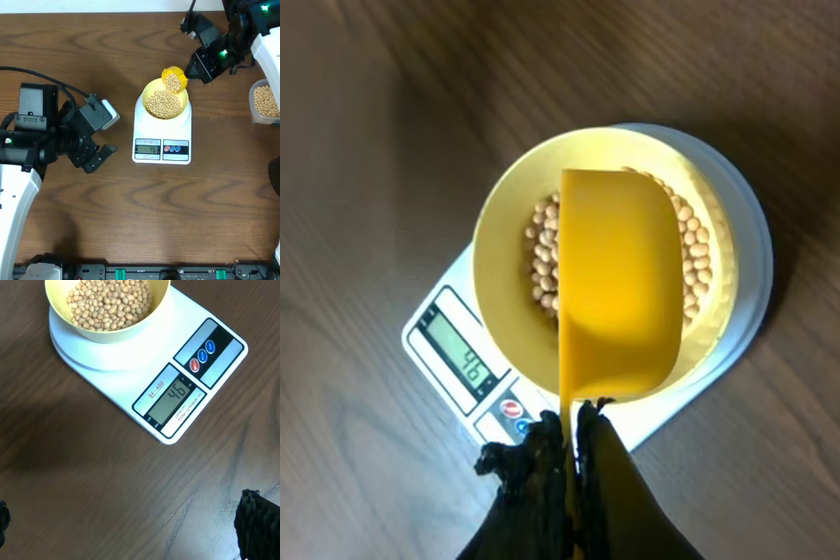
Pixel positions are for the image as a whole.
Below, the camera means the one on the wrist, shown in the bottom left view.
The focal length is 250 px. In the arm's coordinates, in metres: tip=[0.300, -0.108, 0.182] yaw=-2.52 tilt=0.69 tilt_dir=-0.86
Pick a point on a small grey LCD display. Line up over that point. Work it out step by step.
Small grey LCD display: pixel (174, 397)
Spot straight below the gripper: (132, 489)
Gap right in the picture: about 0.047 m
Gap up in the picture: about 0.099 m
Picture right, in the arm's axes = (cos(yaw), sin(yaw)) = (cos(-2.52), sin(-2.52)) = (-0.813, -0.582)
Picture up, in the arm's axes = (-sin(yaw), cos(yaw)) = (0.582, -0.813)
Move = gap right * picture right + gap up * picture up = 0.047 * (-0.813, -0.582) + 0.099 * (0.582, -0.813) = (0.019, -0.108) m
Goal = tip + move = (0.300, -0.108) + (0.019, -0.108) = (0.319, -0.216) m
Length of the move = sqrt(0.019^2 + (-0.108)^2) = 0.110 m
Lined up before moving (within 0.02 m)? 0.110 >= 0.02, so no
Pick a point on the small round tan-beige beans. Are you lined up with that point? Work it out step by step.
Small round tan-beige beans: pixel (109, 299)
Spot straight below the gripper: (132, 489)
Gap right in the picture: about -0.023 m
Gap up in the picture: about 0.198 m
Picture right, in the arm's axes = (cos(yaw), sin(yaw)) = (cos(-2.52), sin(-2.52)) = (-0.813, -0.582)
Picture up, in the arm's axes = (-sin(yaw), cos(yaw)) = (0.582, -0.813)
Move = gap right * picture right + gap up * picture up = -0.023 * (-0.813, -0.582) + 0.198 * (0.582, -0.813) = (0.134, -0.148) m
Goal = tip + move = (0.300, -0.108) + (0.134, -0.148) = (0.434, -0.256) m
Length of the move = sqrt(0.134^2 + (-0.148)^2) = 0.200 m
Lined up (within 0.02 m)? 0.200 >= 0.02, so no
